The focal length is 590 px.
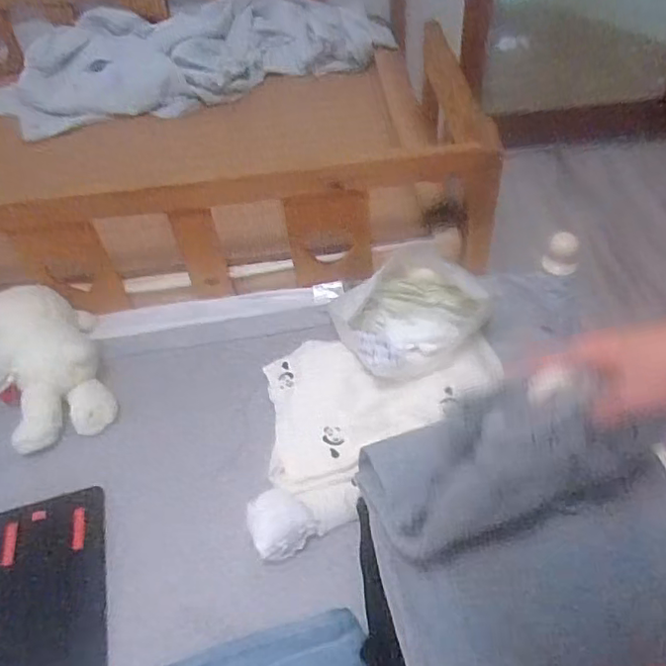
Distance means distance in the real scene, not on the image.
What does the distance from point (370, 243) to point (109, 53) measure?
908 millimetres

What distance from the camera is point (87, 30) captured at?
4.958 feet

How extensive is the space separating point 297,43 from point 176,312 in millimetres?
824

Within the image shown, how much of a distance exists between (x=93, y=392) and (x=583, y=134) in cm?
175.9

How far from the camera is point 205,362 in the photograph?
0.94 metres

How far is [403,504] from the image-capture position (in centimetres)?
49.3

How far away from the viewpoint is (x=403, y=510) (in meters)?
0.49

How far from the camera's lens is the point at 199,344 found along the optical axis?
37.63 inches

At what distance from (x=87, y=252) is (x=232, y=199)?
27.1 centimetres

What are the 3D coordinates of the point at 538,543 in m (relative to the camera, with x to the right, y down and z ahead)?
(0.182, 0.187, 0.522)

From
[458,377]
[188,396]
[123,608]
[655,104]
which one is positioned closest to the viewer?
[123,608]

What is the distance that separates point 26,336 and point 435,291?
60.2 cm

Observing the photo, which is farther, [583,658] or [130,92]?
[130,92]

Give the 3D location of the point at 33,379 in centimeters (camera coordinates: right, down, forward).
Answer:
(-44.3, 6.9, 87.7)

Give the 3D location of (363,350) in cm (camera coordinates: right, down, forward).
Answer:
(4.2, 2.4, 81.0)

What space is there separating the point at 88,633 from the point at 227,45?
4.229 feet

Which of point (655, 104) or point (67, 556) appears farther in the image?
point (655, 104)

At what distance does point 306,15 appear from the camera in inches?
58.11

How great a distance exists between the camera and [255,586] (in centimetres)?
70.1

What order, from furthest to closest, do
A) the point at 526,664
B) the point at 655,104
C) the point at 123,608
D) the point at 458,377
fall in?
the point at 655,104 → the point at 458,377 → the point at 123,608 → the point at 526,664

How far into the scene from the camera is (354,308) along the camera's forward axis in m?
0.83

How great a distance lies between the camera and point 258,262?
1017 mm

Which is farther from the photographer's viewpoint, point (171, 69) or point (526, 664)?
point (171, 69)
